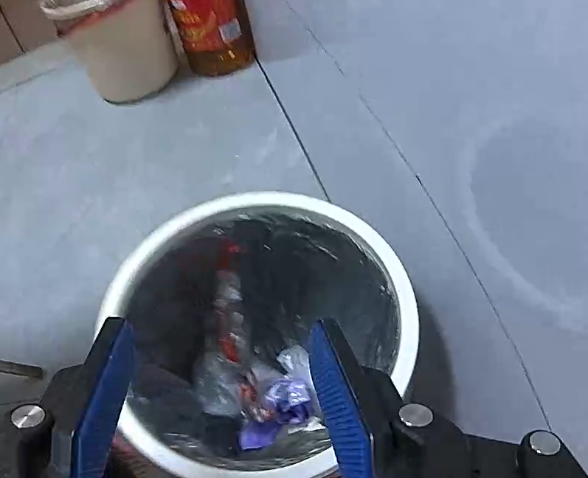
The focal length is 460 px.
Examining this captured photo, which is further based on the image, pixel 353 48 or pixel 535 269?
pixel 353 48

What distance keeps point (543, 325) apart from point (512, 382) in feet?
0.246

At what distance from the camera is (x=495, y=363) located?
303 mm

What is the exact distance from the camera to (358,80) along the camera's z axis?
0.403 m

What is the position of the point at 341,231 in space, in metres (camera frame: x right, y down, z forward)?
(0.041, -0.006, 0.388)

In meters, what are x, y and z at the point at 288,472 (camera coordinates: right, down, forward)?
(0.001, 0.154, 0.272)

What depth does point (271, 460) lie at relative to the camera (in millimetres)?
301

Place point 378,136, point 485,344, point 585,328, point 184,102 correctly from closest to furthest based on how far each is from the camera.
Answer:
point 585,328 < point 485,344 < point 378,136 < point 184,102

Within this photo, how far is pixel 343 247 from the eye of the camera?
39.5cm

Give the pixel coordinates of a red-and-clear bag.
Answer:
(229, 307)

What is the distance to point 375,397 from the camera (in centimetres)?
9.1

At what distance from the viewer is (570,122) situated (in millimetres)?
159

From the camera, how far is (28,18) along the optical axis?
3.196 ft

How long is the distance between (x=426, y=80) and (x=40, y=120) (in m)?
1.023

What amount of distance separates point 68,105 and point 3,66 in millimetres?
323

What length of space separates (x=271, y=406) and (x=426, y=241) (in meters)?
0.228

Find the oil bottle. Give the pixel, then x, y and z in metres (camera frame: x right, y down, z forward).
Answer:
(210,13), at (-0.162, -0.471, 0.854)

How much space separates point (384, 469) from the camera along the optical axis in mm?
74

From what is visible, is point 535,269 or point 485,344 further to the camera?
point 485,344
